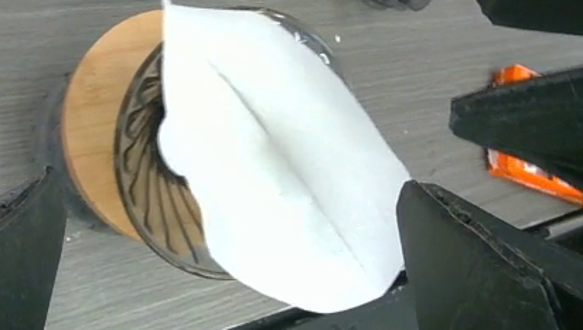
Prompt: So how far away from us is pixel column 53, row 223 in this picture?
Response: 0.134 metres

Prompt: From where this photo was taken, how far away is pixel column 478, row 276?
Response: 0.103 metres

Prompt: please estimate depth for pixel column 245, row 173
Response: 0.196 metres

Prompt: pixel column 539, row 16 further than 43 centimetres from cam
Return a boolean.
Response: False

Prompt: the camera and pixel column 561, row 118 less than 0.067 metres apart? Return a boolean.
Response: False

